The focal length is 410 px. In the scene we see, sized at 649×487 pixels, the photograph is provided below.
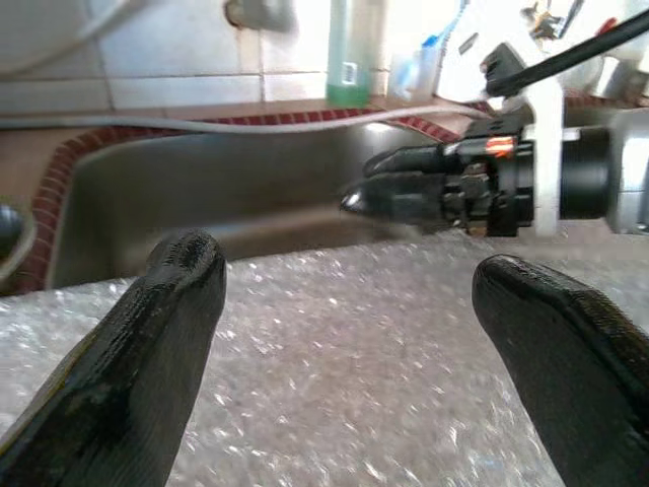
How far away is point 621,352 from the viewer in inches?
2.45

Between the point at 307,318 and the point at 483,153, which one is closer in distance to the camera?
the point at 307,318

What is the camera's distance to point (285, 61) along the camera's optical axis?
0.566 meters

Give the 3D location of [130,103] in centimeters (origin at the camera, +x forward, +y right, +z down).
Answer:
(51.0, -24.5, -17.3)

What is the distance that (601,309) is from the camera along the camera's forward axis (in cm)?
7.0

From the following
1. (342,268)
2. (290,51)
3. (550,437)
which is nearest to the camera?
(550,437)

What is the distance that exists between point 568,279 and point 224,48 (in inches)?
21.34

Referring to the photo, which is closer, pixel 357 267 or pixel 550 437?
pixel 550 437

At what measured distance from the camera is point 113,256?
0.437m

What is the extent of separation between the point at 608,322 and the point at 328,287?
12.6 cm

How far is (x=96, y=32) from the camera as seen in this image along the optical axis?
46.0cm

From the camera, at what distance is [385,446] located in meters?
0.127

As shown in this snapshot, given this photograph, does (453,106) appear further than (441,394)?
Yes

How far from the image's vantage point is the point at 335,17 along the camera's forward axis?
51.8 cm

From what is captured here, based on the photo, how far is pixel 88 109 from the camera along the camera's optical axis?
1.618 ft

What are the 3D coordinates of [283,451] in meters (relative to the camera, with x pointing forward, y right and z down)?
(0.123, -0.013, 0.064)

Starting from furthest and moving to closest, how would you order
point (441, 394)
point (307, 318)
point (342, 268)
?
point (342, 268) → point (307, 318) → point (441, 394)

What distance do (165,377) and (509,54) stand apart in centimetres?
20.4

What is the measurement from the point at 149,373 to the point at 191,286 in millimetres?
19

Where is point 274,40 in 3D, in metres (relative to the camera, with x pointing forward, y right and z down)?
(0.545, -0.069, -0.270)

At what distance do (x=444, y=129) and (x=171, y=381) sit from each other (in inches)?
19.86

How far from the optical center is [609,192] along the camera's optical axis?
19.1 cm

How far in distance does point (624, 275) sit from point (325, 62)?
1.639 feet
